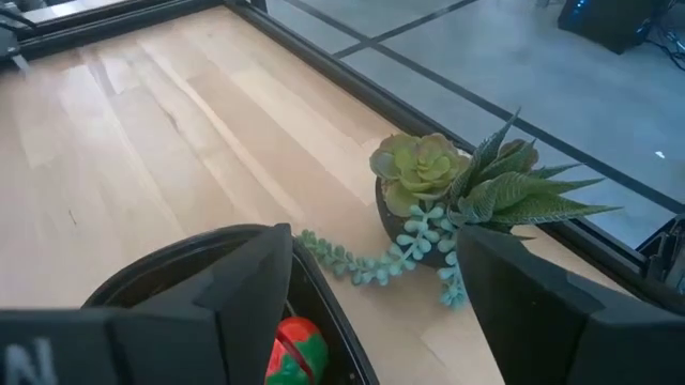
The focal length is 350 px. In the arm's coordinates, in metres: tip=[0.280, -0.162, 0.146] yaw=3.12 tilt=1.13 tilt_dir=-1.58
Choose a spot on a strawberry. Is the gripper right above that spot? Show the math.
Strawberry: at (293, 349)
Spot straight below the gripper: (366, 367)
Gap right in the picture ≈ -0.040 m
Gap up in the picture ≈ 0.011 m
Picture right, in the arm's axes = (cos(yaw), sin(yaw)) = (cos(3.12), sin(3.12)) = (-1.000, 0.022)
Picture up, in the arm's axes = (-sin(yaw), cos(yaw)) = (-0.022, -1.000)
Move = gap right * picture right + gap up * picture up = -0.040 * (-1.000, 0.022) + 0.011 * (-0.022, -1.000) = (0.040, -0.012) m
Goal = tip + move = (0.280, -0.162) + (0.040, -0.012) = (0.320, -0.174) m
Distance to move = sqrt(0.040^2 + (-0.012)^2) = 0.042 m
Lined up (within 0.02 m)? 0.042 >= 0.02, so no
